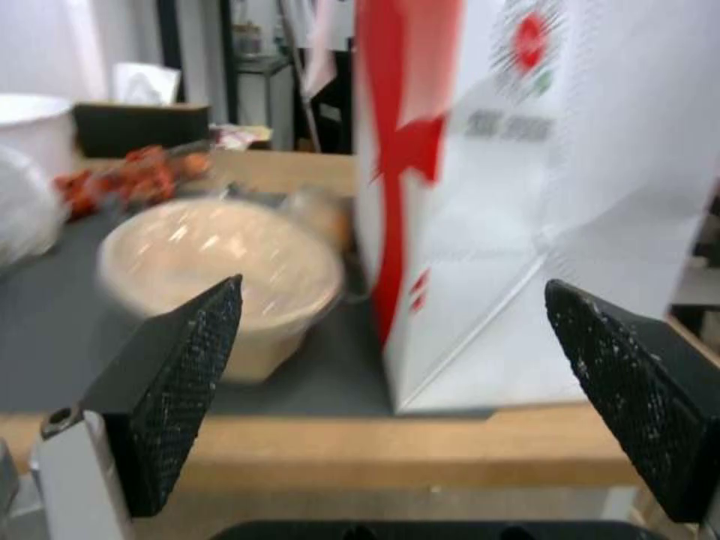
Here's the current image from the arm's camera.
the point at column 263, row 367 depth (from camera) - 0.267m
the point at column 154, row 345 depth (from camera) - 0.086m
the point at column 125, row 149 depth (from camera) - 0.704m
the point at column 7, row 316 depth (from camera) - 0.335m
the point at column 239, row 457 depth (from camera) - 0.232m
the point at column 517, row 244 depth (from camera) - 0.214m
